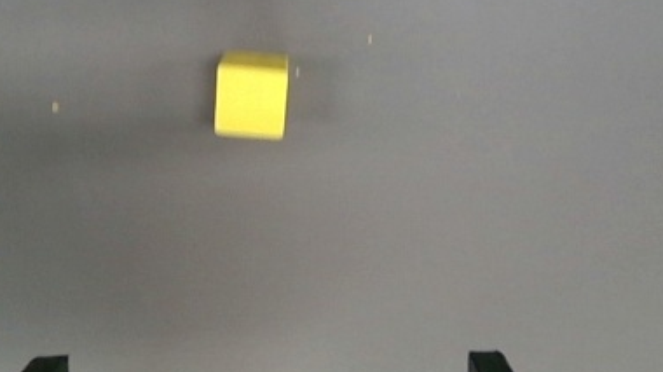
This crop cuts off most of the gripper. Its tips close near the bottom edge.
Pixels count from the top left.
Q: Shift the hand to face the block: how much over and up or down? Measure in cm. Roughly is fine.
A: 3 cm to the left and 3 cm up in the gripper's own frame.
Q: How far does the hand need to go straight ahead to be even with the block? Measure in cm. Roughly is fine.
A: I'd say 32 cm.
